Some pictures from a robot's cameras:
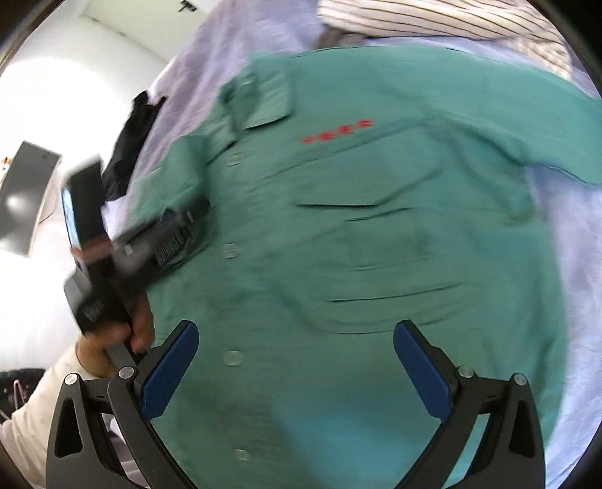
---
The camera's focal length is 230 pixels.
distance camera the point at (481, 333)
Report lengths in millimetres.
121

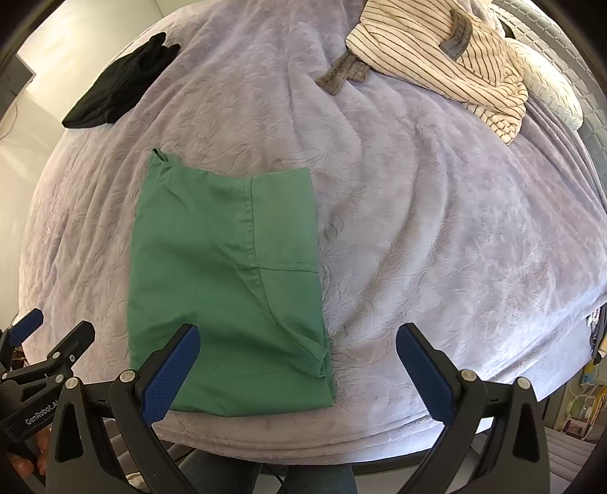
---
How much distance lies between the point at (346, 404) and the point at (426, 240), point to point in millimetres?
224

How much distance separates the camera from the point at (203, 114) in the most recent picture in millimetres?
326

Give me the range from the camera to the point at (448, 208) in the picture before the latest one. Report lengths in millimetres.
155

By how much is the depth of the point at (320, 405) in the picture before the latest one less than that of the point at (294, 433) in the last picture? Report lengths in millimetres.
49

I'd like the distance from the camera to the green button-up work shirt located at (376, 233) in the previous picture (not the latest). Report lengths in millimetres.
183

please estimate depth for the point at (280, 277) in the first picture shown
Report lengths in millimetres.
216

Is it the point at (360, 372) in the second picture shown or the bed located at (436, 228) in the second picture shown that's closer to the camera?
point at (360, 372) in the second picture shown

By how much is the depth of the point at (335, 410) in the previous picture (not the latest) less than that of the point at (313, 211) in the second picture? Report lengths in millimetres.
83

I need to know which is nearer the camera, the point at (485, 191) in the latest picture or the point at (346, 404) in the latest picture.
point at (346, 404) in the latest picture

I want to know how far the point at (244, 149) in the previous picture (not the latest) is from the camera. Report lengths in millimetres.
268

